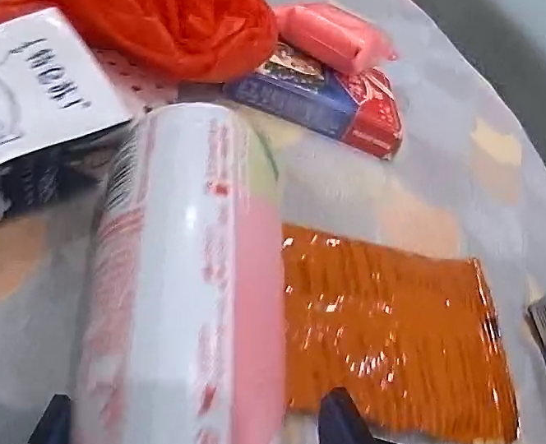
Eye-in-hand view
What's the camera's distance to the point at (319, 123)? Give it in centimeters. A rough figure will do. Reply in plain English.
The estimated depth of the point at (319, 123) from the camera is 24 centimeters.

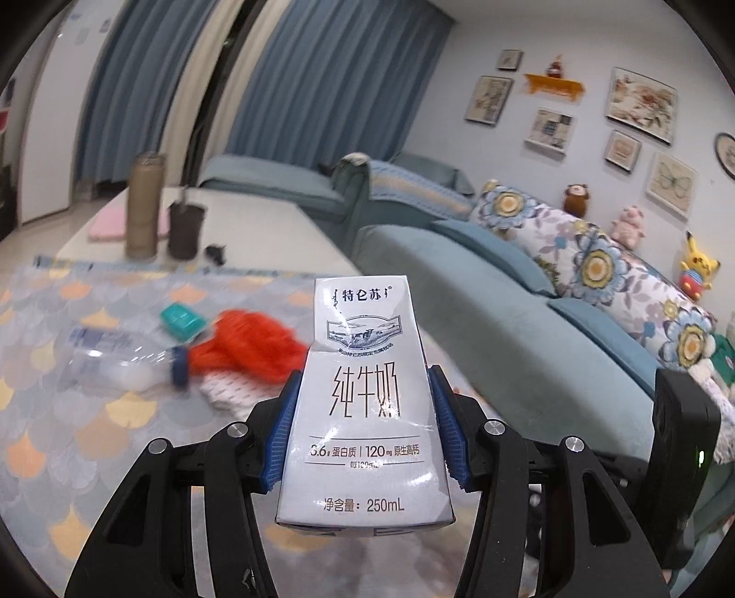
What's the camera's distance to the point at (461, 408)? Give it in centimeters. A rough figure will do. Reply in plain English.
The estimated depth of the point at (461, 408) from the camera is 9 centimeters.

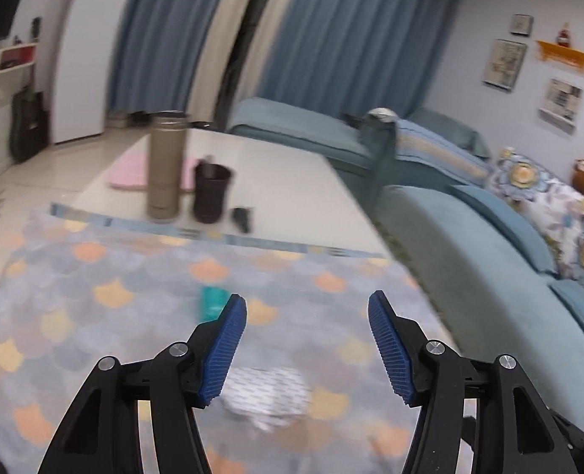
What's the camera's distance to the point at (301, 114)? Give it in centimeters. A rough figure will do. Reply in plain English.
The estimated depth of the point at (301, 114) from the camera is 154 centimeters.

